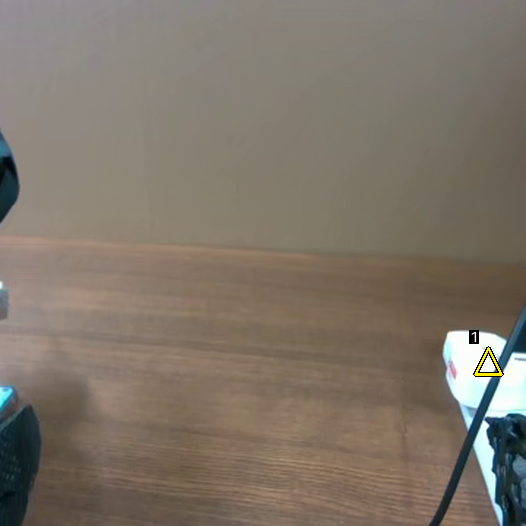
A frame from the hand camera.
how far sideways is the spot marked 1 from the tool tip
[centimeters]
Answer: right: 15cm
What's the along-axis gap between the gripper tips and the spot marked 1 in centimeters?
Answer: 20cm
